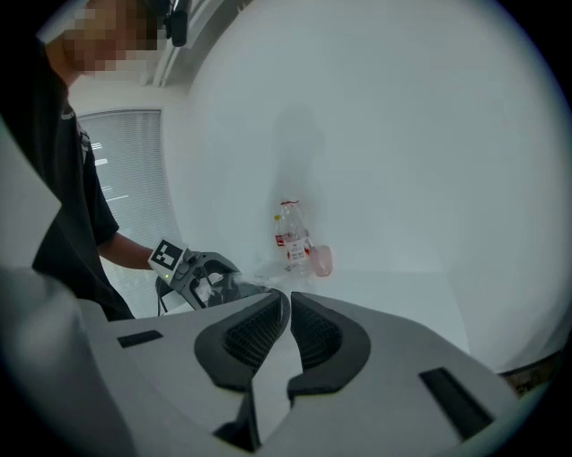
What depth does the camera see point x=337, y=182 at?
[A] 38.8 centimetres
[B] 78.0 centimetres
[A] 38.8 centimetres
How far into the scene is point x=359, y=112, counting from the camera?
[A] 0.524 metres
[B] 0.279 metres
[B] 0.279 metres
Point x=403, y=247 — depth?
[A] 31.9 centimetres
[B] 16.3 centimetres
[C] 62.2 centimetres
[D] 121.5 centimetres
[A] 31.9 centimetres
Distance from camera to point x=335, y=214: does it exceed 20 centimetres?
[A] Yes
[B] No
[A] Yes
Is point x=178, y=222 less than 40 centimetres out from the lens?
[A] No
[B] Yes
[A] No
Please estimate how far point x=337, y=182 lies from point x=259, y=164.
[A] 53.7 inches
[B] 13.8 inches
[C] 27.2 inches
[B] 13.8 inches
